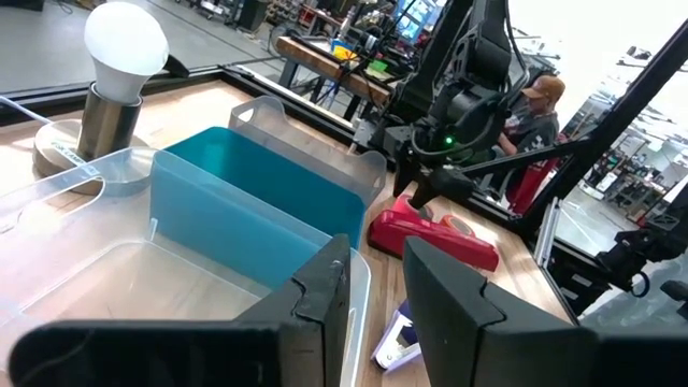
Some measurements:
Operator: How far does the blue bin at (x=261, y=155) sit to either side of the jaws? Round it.
Robot: left 11 cm
Operator: would 10 cm of forward travel leave the gripper short of the blue bin at (x=261, y=155)
(Y/N)
Robot: Y
